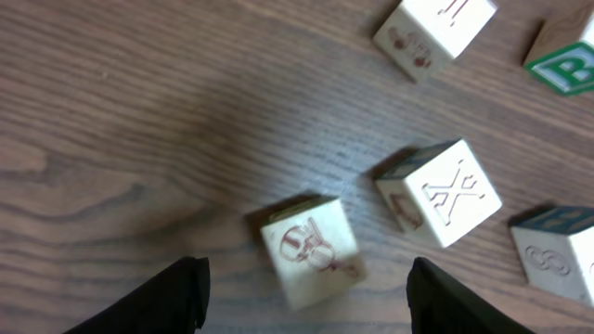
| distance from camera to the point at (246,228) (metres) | 0.13 |
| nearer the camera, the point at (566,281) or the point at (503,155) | point at (566,281) |
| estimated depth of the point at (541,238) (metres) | 0.13 |
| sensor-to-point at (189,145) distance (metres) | 0.13 |
